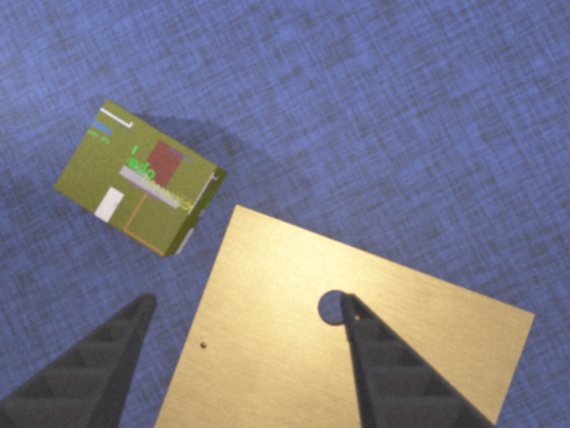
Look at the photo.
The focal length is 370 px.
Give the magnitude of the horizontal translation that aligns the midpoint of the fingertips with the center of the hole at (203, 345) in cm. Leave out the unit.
8.0
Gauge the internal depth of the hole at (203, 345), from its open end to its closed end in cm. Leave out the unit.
0.6
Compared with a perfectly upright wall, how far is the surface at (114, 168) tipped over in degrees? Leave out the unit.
90
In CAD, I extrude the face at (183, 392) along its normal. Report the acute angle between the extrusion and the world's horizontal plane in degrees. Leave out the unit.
90
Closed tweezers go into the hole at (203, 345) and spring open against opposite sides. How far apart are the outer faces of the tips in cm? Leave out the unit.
0.5
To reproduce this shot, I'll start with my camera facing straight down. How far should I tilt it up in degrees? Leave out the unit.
3
